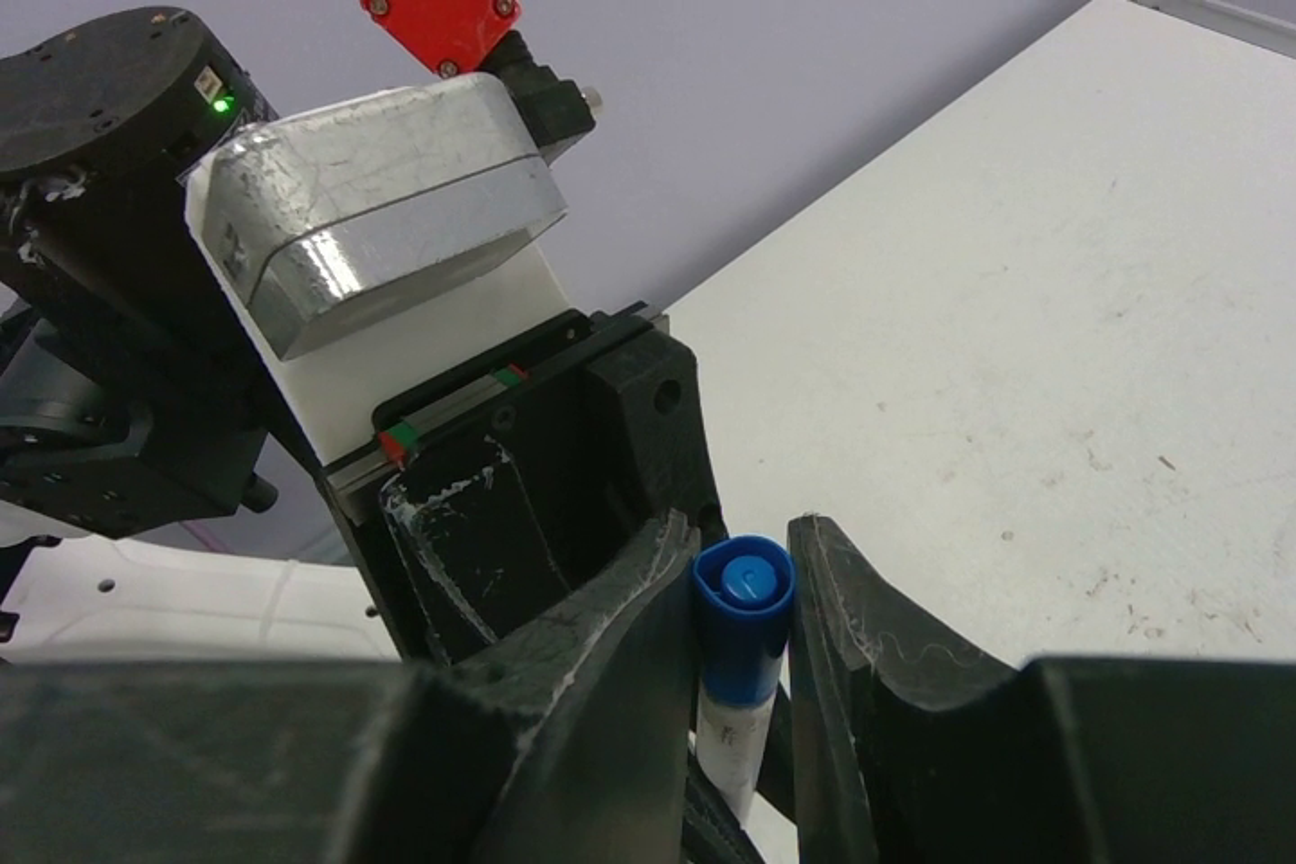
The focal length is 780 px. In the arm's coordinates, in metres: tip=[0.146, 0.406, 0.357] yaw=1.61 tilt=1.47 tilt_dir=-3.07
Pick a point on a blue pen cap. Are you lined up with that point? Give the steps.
Blue pen cap: at (744, 567)
Going straight down, the gripper lands at: (958, 807)
Gap right in the picture ≈ 0.006 m (measured parallel to the ground, though from here the point appears left of the landing spot)
Gap up in the picture ≈ -0.016 m (measured parallel to the ground, though from here the point appears above the landing spot)
Picture right, in the arm's axes = (cos(yaw), sin(yaw)) = (cos(1.61), sin(1.61)) = (-0.039, 0.999)
Picture up, in the arm's axes = (-sin(yaw), cos(yaw)) = (-0.999, -0.039)
Move = gap right × picture right + gap up × picture up = 0.006 × (-0.039, 0.999) + (-0.016) × (-0.999, -0.039) = (0.016, 0.007) m
Target = tip + move = (0.146, 0.406) + (0.016, 0.007) = (0.162, 0.413) m
Length of the move = √(0.016² + 0.007²) = 0.017 m
Lined up (within 0.02 m)? 0.017 < 0.02, so yes
